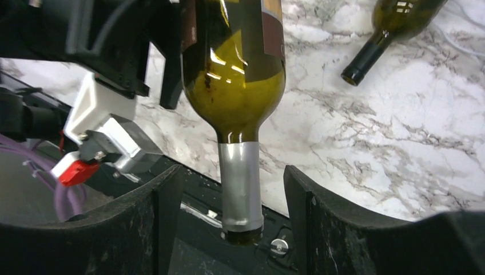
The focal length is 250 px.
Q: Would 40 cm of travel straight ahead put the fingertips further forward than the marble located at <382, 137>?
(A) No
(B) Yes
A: B
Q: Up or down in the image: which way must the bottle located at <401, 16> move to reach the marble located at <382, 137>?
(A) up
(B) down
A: B
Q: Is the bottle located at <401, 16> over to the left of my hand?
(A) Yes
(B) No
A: B
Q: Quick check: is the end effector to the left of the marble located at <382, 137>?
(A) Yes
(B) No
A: A
